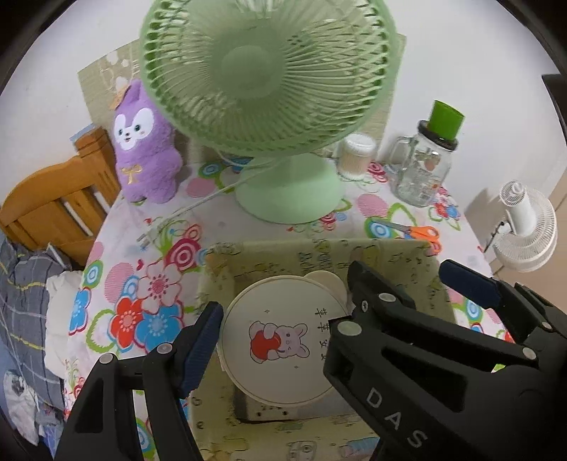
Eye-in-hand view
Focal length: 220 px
Determine whether the point at (242, 66) or the point at (354, 210) is closer to the camera. Reply in plain English.
That's the point at (242, 66).
Give the range difference of the point at (397, 141) relative to the point at (335, 228). Measure in centimeters. Reply in plain English.
Around 5.9 cm deeper.
depth of the point at (136, 173)
Measure in centimeters. Reply in plain English.
Around 27.1 cm.
Guess how far the point at (122, 179) is from the lens. Measure in centimeters. Reply in plain English.
27.8 cm from the camera.
depth from camera for the point at (370, 247)
Measure in centimeters. Reply in plain English.
I'd say 16.9 cm.
Based on this photo, what's the distance between the point at (370, 247) and the point at (335, 228)? Measure in centimeters. Reply in plain English.
approx 13.2 cm
